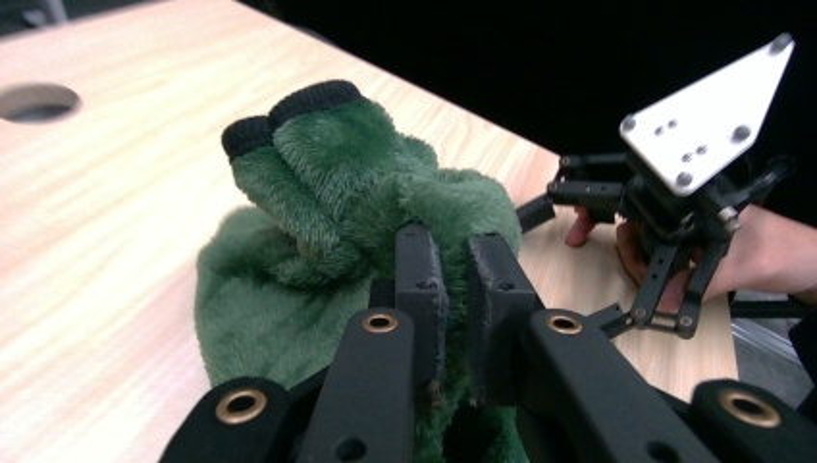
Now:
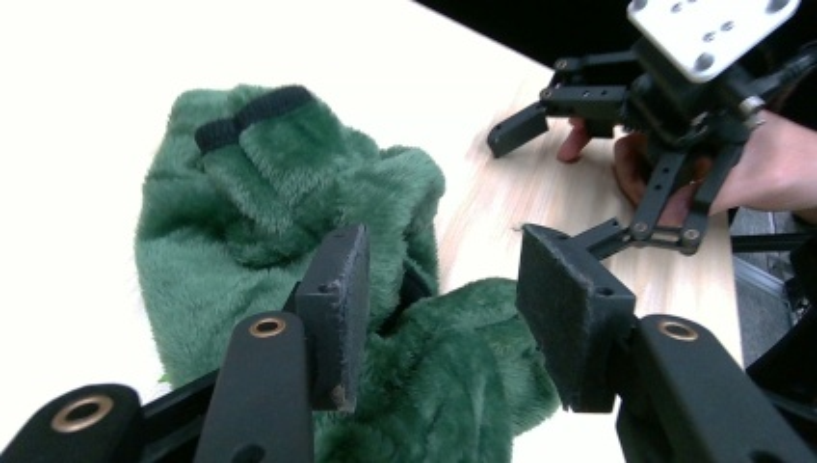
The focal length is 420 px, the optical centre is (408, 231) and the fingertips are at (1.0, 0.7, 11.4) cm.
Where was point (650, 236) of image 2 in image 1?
[650, 320]
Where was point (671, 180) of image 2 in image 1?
[666, 270]
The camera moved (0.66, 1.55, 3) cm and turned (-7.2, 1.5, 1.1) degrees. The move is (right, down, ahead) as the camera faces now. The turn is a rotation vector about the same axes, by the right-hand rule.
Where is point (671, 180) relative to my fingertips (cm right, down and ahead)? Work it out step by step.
In image 1: (666, 270)
Lens distortion: small
Corrected for the turn = (666, 270) rotated by (7.2, -1.5, -1.1) degrees = (651, 212)
Disparity in y = 212 - 180 = 32 px
Pixels from centre = 212 - 231 = -19 px
Depth = (focal length * move down - pixels from centre * move ahead) / disparity = (420 * 1.55 - (-19) * 3) / 32 = (651 - (-57)) / 32 = 708 / 32 = 22.1 cm
Right of the camera: about 14.0 cm
Down from the camera: about -2.7 cm
From the fingertips = (right, down, depth) - fingertips = (14.0, -2.7, 22.1) - (1.0, 0.7, 11.4) = (13.0, -3.4, 10.7) cm
Between the fingers? no
